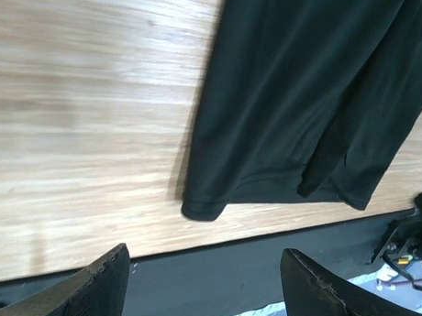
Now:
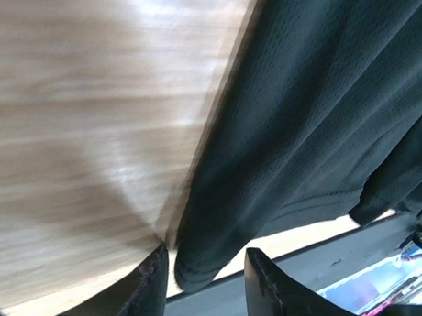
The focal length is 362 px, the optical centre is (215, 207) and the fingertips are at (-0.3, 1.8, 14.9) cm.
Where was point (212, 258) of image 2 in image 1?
[203, 192]
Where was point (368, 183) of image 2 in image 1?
[307, 168]
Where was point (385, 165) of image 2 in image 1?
[316, 153]
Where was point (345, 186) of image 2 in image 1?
[289, 165]
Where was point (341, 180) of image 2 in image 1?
[286, 160]
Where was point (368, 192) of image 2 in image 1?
[307, 173]
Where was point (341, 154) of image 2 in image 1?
[280, 131]
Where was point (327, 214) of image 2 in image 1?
[280, 187]
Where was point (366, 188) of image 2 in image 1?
[306, 170]
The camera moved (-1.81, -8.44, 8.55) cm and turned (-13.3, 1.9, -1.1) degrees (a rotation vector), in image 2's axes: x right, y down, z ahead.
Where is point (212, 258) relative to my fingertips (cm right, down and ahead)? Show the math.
In image 1: (203, 192)
Lens distortion: small
Corrected for the turn = (203, 192) rotated by (13.3, -1.9, 1.1) degrees = (191, 105)
Parallax in y = 105 - 258 = -153 px
Pixels from centre = 105 - 207 = -102 px
Depth = (focal length · move down - pixels from centre · move ahead) / parallax = (362 · (-8.44) - (-102) · 8.55) / (-153) = (-3055.28 - (-872.1)) / (-153) = -2183.18 / (-153) = 14.3 cm
Right of the camera = (x - centre x) · depth / focal length = (212 - 215) · 14.3 / 362 = -0.1 cm
Down from the camera = (y - centre y) · depth / focal length = (258 - 207) · 14.3 / 362 = 2.0 cm
From the fingertips = (right, down, depth) - fingertips = (-0.1, 2.0, 14.3) - (-0.3, 1.8, 14.9) = (0.2, 0.2, -0.6) cm
Between the fingers? yes
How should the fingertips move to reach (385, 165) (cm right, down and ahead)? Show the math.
In image 1: (316, 153)
Lens distortion: small
Corrected for the turn = (316, 153) rotated by (13.3, -1.9, 1.1) degrees = (311, 65)
Parallax in y = 65 - 165 = -100 px
Pixels from centre = 65 - 207 = -142 px
Depth = (focal length · move down - pixels from centre · move ahead) / parallax = (362 · (-8.44) - (-142) · 8.55) / (-100) = (-3055.28 - (-1214.1)) / (-100) = -1841.18 / (-100) = 18.4 cm
Right of the camera = (x - centre x) · depth / focal length = (385 - 215) · 18.4 / 362 = 8.6 cm
Down from the camera = (y - centre y) · depth / focal length = (165 - 207) · 18.4 / 362 = -2.1 cm
From the fingertips = (right, down, depth) - fingertips = (8.6, -2.1, 18.4) - (-0.3, 1.8, 14.9) = (8.9, -3.9, 3.5) cm
Between the fingers? no
